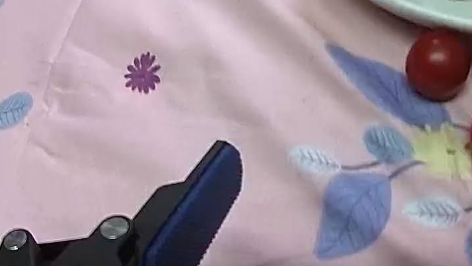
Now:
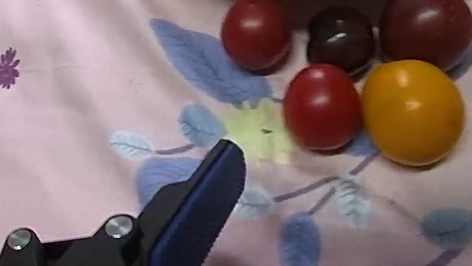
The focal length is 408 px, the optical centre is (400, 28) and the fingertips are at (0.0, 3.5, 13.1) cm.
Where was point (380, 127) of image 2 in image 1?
out of view
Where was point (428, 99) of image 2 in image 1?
out of view
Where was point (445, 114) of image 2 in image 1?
out of view
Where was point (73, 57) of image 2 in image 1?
[233, 71]
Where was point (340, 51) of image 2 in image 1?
out of view
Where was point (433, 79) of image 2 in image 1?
out of view
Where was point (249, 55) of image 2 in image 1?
[432, 84]
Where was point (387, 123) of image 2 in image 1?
out of view
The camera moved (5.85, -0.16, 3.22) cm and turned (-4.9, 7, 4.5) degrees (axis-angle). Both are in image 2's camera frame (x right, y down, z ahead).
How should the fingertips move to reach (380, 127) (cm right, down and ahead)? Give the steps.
Same point in image 1: out of view, so can't triangulate
Estimated depth ≈ 14.1 cm
Right of the camera = (x - centre x) * depth / focal length = (380 - 400) * 14.1 / 408 = -0.7 cm
Down from the camera = (y - centre y) * depth / focal length = (127 - 28) * 14.1 / 408 = 3.4 cm
Offset = (right, down, depth) - fingertips = (-0.7, 3.4, 14.1) - (0.0, 3.5, 13.1) = (-0.7, -0.1, 1.0) cm
Would closing now pinch that exact spot? maybe
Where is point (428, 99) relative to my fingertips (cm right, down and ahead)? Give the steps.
Same point in image 1: out of view, so can't triangulate
Estimated depth ≈ 13.8 cm
Right of the camera = (x - centre x) * depth / focal length = (428 - 400) * 13.8 / 408 = 0.9 cm
Down from the camera = (y - centre y) * depth / focal length = (99 - 28) * 13.8 / 408 = 2.4 cm
Offset = (right, down, depth) - fingertips = (0.9, 2.4, 13.8) - (0.0, 3.5, 13.1) = (0.9, -1.1, 0.7) cm
Would closing now pinch that exact spot? maybe
